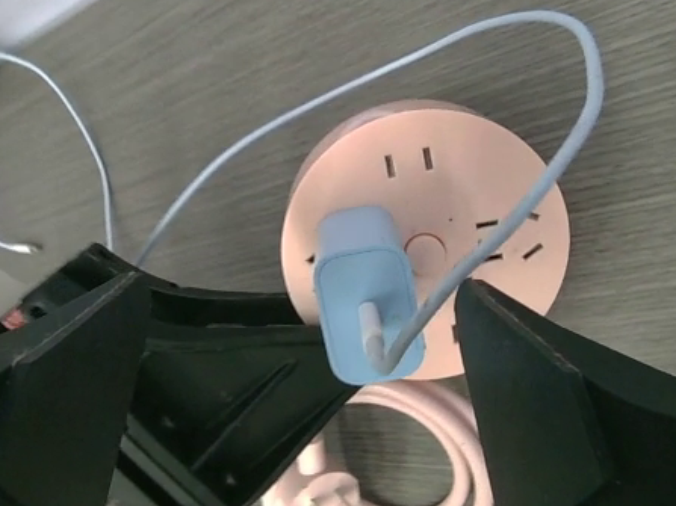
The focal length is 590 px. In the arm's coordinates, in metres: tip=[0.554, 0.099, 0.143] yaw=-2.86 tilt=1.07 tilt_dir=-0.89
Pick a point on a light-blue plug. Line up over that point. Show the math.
Light-blue plug: at (363, 271)
Going straight down, the gripper lands at: (412, 282)
Offset right in the image ≈ 0.006 m, ignoring height (the point only appears left of the landing spot because of the viewpoint)
Offset up in the image ≈ 0.005 m
Image right, in the arm's axes = (cos(yaw), sin(yaw)) = (cos(-2.86), sin(-2.86)) = (-0.961, -0.278)
Image up, in the arm's axes = (-sin(yaw), cos(yaw)) = (0.278, -0.961)
Move = offset right × image right + offset up × image up = 0.006 × (-0.961, -0.278) + 0.005 × (0.278, -0.961) = (-0.004, -0.006) m
Target = tip + move = (0.554, 0.099) + (-0.004, -0.006) = (0.550, 0.093) m
Distance to move = √((-0.004)² + (-0.006)²) = 0.007 m
Lined up before the move (within 0.02 m)? 0.007 < 0.02, so yes
